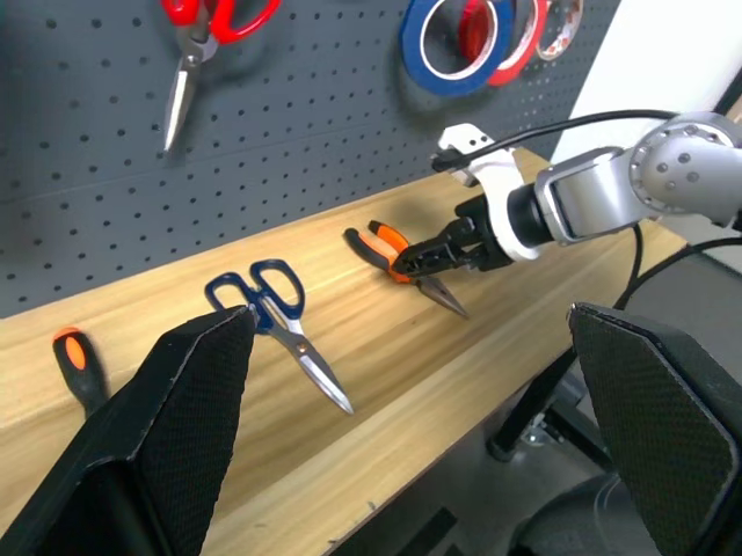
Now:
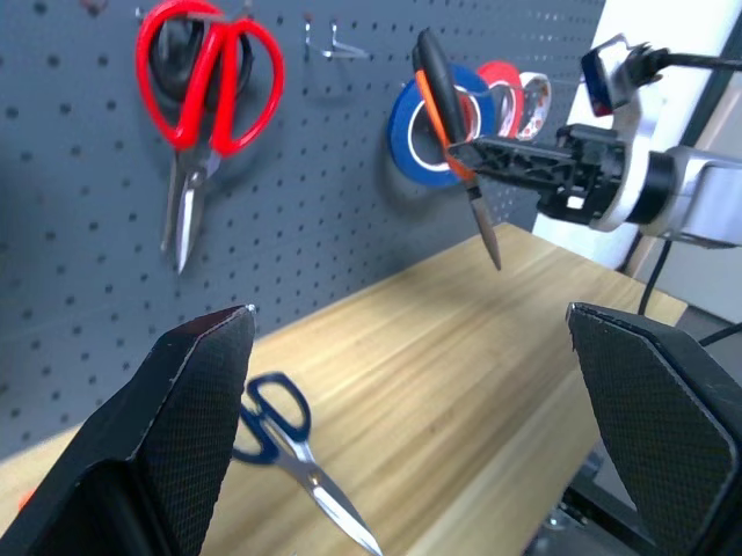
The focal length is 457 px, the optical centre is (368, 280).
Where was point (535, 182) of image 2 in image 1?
moved
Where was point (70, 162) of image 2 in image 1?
[91, 34]
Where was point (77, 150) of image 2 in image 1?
[97, 22]
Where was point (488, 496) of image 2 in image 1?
[455, 380]
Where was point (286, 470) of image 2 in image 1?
[278, 340]
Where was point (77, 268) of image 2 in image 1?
[99, 138]
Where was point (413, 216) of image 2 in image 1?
[424, 127]
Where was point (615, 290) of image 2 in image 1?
hidden
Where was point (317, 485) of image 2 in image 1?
[304, 354]
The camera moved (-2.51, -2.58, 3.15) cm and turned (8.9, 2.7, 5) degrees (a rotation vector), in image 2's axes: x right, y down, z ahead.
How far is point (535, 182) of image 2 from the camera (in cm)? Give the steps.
Same point in image 1: it moved, so can't triangulate
Estimated depth ≈ 31.0 cm
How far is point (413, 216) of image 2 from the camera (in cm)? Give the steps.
Same point in image 1: (424, 127)
Lens distortion: small
Without the rotation = (424, 127) rotated by (-8.9, -2.7, -5) degrees = (391, 200)
Disparity in x = 391 - 413 = -22 px
Pixels from centre = 391 - 368 = 23 px
Depth = (focal length * move right - pixels from centre * move ahead) / disparity = (457 * (-2.51) - 23 * 3.15) / (-22) = (-1147.07 - 72.45) / (-22) = -1219.52 / (-22) = 55.4 cm
